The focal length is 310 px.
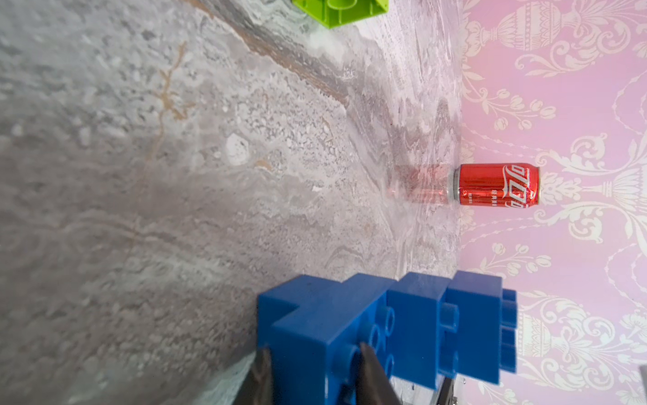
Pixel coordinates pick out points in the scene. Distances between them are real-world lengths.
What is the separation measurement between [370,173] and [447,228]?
0.32m

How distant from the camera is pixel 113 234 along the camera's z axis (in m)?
0.07

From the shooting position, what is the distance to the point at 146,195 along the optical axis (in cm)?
7.8

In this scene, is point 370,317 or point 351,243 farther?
point 351,243

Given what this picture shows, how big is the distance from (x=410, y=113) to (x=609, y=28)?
19.88 inches

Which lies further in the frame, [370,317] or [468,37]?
[468,37]

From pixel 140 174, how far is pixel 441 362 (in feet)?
0.40

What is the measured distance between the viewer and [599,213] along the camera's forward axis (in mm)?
556

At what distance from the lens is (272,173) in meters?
0.12

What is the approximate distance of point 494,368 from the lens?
121mm

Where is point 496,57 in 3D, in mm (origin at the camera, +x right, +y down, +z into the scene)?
(339, -268, 599)

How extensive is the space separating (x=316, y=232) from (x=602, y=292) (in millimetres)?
667

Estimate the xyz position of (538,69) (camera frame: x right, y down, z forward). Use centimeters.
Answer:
(39.9, -23.3, 56.9)

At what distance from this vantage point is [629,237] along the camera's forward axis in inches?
21.29

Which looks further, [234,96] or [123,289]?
[234,96]

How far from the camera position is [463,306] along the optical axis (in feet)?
0.41

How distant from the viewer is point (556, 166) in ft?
1.89

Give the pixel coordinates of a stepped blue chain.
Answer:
(379, 334)
